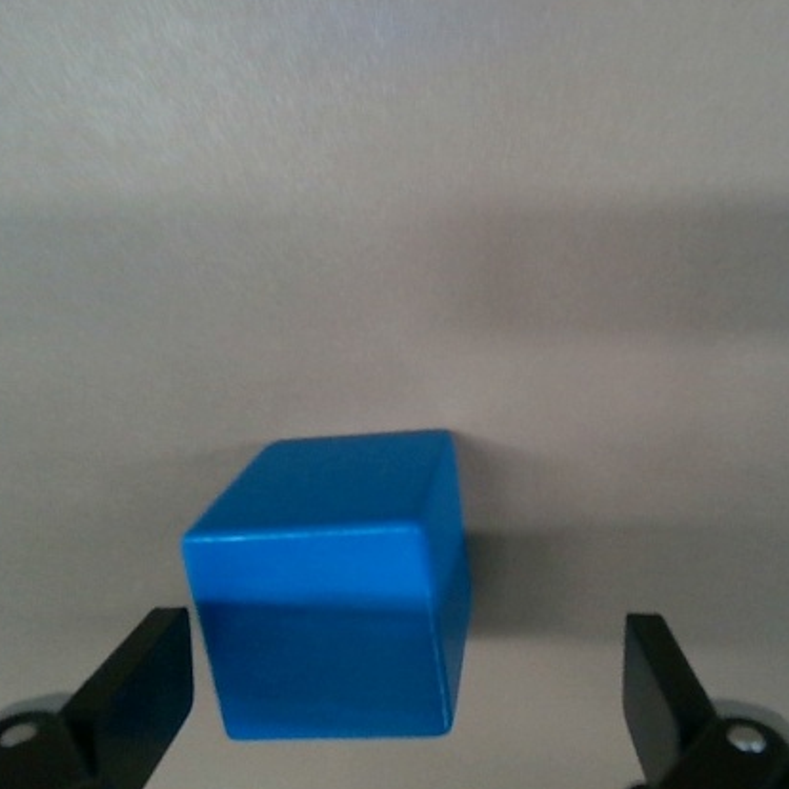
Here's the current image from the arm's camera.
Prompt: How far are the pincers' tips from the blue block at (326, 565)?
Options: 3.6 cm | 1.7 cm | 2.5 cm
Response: 3.6 cm

